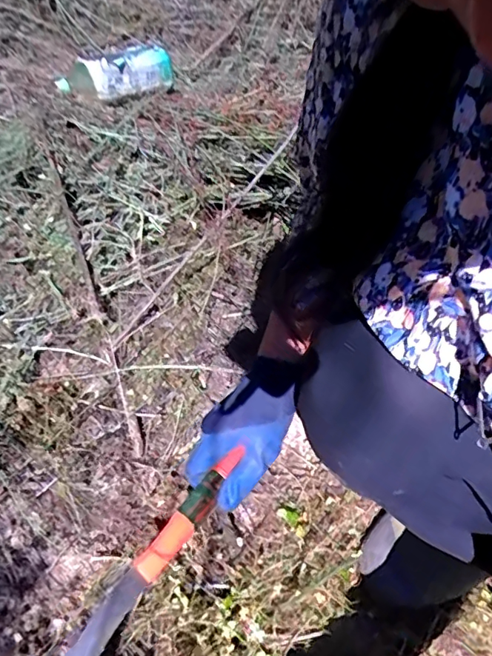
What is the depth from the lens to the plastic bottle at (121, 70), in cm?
86.3
